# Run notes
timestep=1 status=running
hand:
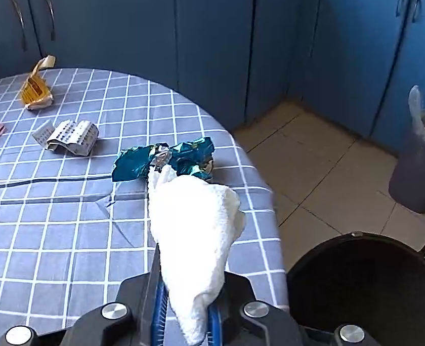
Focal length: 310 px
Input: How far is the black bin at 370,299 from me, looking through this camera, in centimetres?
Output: The depth is 35.3 cm.
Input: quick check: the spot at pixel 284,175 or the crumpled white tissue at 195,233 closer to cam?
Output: The closer one is the crumpled white tissue at 195,233.
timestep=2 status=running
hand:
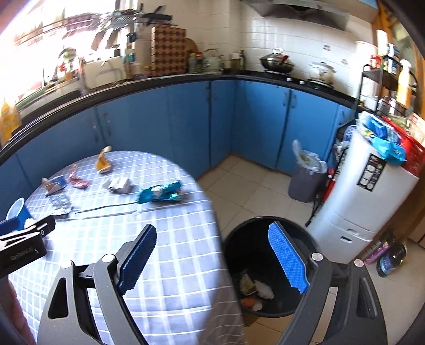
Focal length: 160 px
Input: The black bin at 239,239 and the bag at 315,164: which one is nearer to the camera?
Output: The black bin, it seems.
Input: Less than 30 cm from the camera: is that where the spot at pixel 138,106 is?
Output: no
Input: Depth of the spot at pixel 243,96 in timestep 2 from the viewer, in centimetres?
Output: Depth: 120.7 cm.
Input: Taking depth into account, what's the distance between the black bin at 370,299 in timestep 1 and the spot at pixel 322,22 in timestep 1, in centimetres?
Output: Just about 116.6 cm.
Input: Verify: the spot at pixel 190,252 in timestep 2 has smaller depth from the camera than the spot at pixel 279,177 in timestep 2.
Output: yes
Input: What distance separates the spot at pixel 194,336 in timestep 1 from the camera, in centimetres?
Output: It's about 8.1 cm away.
